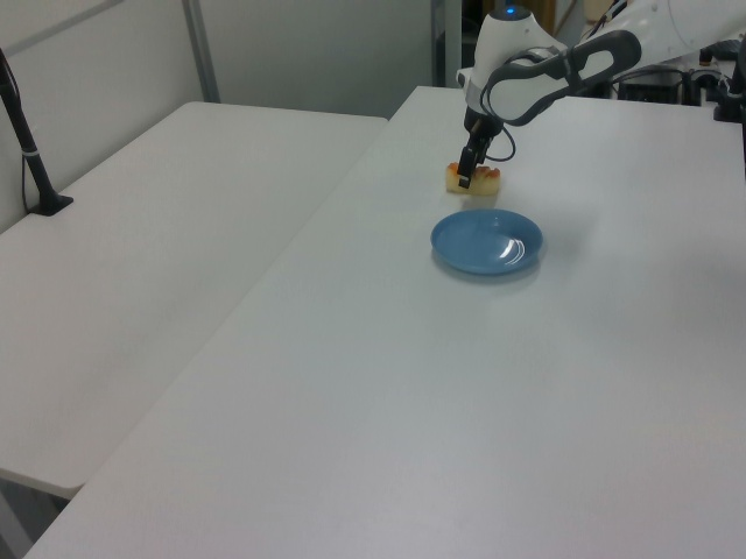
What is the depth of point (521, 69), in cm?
112.2
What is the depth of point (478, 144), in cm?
135.0
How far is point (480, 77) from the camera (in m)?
1.256
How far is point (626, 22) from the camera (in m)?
1.016
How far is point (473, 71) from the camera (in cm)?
127.1
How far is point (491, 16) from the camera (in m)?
1.190
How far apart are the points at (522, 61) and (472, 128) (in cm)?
20.6
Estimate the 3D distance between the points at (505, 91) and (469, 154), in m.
0.216
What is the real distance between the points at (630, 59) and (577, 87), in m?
0.086
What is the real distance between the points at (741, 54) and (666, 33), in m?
0.121
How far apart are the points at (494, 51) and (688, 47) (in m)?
0.317
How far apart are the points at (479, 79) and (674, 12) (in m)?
0.363
